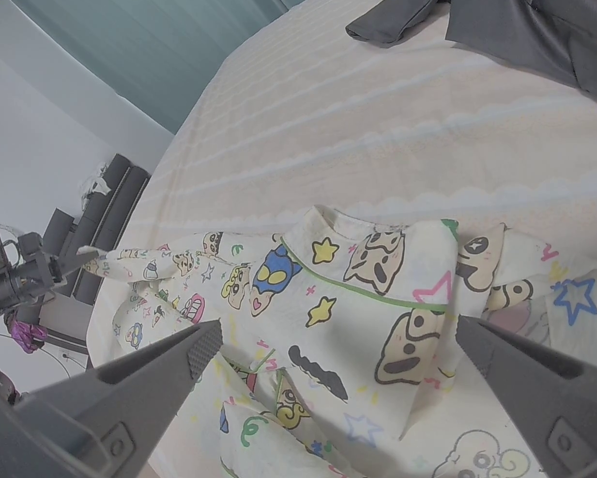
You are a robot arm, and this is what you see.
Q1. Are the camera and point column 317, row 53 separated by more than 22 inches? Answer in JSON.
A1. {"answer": false}

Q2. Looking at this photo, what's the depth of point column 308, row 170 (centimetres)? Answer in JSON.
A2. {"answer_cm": 27}

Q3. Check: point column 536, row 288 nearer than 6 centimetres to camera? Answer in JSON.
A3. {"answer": false}

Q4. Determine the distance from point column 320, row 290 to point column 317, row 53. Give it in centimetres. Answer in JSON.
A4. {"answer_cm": 46}

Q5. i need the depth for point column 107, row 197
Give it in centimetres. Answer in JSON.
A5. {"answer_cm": 178}

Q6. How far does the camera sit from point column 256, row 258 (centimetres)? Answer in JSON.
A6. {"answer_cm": 25}

